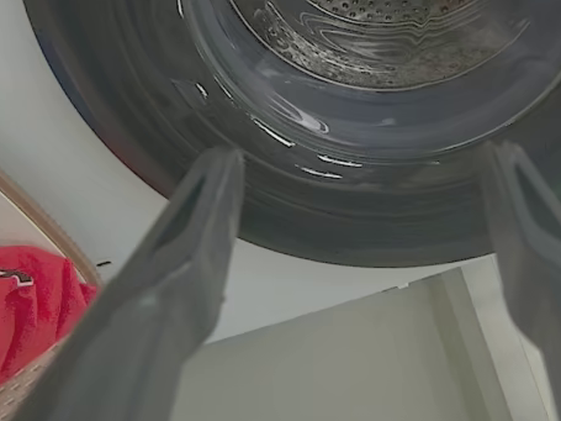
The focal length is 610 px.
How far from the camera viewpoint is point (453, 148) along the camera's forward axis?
0.505m

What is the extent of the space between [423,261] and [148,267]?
48.5cm

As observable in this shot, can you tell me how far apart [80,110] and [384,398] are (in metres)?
1.047

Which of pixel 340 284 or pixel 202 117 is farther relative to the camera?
pixel 340 284

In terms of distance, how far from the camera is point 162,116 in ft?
1.603

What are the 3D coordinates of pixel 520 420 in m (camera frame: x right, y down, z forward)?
(0.665, 0.585, 1.695)

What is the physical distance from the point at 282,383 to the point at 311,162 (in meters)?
0.623

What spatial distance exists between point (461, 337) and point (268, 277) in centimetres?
133.2

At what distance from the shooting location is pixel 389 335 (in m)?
1.472

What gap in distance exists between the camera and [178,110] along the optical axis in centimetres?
48.7

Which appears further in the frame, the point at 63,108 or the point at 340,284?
the point at 340,284

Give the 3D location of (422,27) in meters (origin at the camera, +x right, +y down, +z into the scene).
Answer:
(0.117, -0.152, 0.488)

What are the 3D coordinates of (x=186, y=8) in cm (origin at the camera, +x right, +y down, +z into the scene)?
(-7.2, -15.5, 47.1)

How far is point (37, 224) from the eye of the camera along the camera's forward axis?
556mm

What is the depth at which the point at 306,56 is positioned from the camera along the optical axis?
1.718 feet

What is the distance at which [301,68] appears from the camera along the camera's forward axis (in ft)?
1.754

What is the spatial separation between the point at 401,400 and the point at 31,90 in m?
1.136

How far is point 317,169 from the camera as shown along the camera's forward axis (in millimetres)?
523

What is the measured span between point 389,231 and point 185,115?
0.197m

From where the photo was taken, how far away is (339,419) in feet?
3.846
